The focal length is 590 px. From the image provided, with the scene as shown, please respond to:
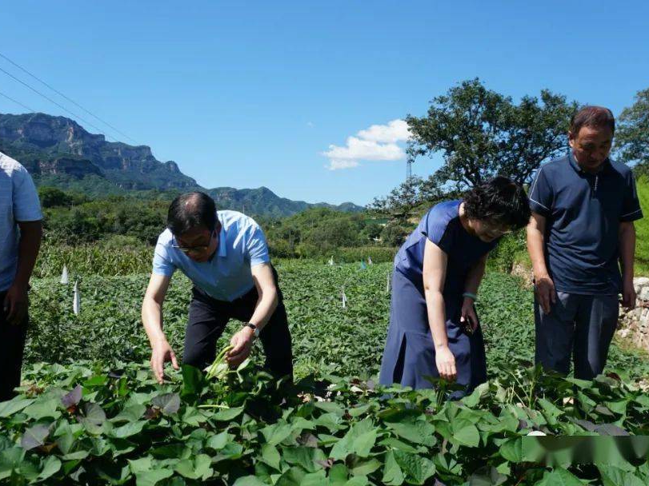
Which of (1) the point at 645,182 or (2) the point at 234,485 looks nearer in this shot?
(2) the point at 234,485

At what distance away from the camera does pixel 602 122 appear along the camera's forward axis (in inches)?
105

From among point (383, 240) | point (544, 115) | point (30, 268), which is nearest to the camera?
point (30, 268)

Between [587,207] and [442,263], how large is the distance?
95 cm

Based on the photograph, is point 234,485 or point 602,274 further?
point 602,274

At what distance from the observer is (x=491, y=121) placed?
29906mm

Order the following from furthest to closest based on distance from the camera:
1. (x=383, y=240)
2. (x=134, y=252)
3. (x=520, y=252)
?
(x=383, y=240) → (x=134, y=252) → (x=520, y=252)

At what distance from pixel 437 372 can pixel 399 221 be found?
1139 inches

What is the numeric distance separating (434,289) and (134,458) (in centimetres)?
134

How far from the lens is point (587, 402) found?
5.71 feet

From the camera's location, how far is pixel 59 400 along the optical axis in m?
1.56

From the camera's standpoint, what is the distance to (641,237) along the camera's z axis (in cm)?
752

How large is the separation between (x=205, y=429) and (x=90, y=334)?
416 centimetres

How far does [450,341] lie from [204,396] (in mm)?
1143

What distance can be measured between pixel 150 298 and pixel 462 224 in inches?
51.7

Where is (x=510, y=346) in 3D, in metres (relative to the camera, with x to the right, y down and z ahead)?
(1.78, 0.99, 5.60)

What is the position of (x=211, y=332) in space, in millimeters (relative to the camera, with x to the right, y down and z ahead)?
(-520, 412, 2710)

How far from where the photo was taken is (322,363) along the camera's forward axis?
439cm

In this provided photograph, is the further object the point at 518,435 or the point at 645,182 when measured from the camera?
the point at 645,182

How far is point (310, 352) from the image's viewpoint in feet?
17.3

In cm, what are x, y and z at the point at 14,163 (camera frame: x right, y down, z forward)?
(-139, -36, 265)

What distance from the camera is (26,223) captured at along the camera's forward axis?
263 centimetres

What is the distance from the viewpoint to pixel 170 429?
149 centimetres
